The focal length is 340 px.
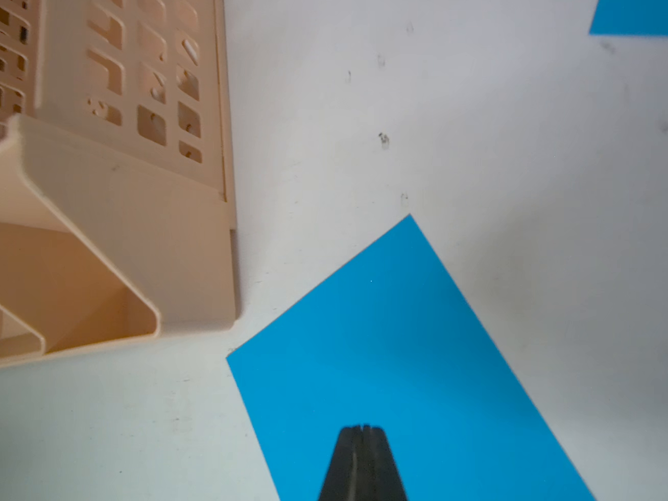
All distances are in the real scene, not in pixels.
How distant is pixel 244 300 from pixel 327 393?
0.063 meters

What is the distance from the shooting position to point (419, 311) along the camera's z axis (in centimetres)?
14.4

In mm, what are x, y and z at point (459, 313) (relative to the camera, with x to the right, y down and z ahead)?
(51, 24, 137)

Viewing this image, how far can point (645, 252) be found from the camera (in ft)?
0.367

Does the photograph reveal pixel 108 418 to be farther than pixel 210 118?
Yes

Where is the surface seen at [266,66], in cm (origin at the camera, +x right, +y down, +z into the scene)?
(-3.8, -9.9, 20.0)

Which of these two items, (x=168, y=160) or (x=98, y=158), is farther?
(x=168, y=160)

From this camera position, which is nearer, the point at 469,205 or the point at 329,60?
the point at 469,205

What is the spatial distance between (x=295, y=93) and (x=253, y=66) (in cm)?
3.8

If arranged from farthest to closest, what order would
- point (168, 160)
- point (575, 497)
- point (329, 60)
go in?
point (329, 60) → point (168, 160) → point (575, 497)

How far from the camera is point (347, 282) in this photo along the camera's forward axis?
160 mm

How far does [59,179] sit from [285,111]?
0.107 metres

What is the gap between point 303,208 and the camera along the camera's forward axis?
176 mm

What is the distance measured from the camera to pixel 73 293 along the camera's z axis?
7.59 inches

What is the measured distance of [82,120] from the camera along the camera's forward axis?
5.17 inches

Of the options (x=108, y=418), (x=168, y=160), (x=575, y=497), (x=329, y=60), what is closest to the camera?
(x=575, y=497)

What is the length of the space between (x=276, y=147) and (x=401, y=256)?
0.296 feet

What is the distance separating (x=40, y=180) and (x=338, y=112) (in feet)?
0.400

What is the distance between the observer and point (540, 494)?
4.60 inches

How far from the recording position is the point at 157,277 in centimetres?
14.5

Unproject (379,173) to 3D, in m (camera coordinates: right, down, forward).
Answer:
(0.022, -0.034, 0.161)

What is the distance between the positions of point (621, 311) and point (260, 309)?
0.153m

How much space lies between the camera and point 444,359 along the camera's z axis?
0.449 ft
